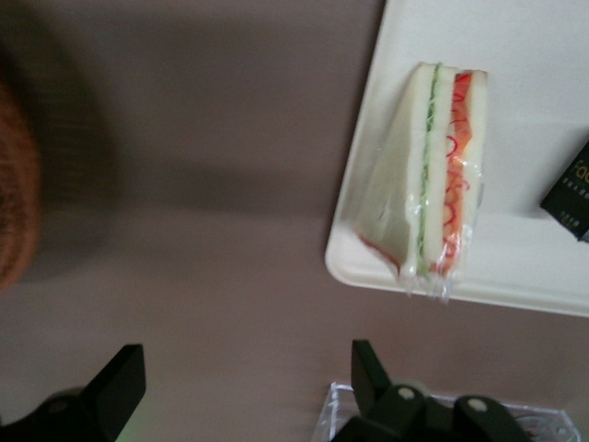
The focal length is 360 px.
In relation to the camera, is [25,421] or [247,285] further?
[247,285]

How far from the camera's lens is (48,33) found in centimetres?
24.7

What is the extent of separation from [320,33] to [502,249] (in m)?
0.250

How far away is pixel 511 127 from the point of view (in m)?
0.272

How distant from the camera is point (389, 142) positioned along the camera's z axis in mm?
254

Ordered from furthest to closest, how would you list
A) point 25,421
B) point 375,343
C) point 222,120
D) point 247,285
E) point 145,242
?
point 375,343
point 247,285
point 145,242
point 222,120
point 25,421

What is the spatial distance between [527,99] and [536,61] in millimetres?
26

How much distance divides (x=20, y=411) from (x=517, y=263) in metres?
0.649

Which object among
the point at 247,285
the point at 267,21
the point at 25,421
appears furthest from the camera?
the point at 247,285

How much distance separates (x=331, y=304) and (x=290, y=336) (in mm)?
67

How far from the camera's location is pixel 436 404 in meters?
0.105

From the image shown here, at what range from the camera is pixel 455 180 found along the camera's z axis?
0.221 meters

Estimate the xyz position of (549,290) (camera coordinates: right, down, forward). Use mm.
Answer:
(255, 65, 357)

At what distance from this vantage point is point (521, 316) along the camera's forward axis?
0.377 meters

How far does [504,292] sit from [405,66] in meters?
0.250

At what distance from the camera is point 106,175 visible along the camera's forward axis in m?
0.301

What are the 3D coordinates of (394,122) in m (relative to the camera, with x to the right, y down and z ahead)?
(0.071, -0.075, 0.259)

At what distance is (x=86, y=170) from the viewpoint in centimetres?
30.0

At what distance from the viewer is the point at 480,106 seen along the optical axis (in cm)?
24.0

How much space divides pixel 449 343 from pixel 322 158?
0.264 metres

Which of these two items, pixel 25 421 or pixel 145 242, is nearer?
pixel 25 421

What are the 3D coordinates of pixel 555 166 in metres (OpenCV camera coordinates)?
(0.209, -0.048, 0.287)

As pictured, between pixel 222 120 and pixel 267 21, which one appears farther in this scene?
pixel 222 120
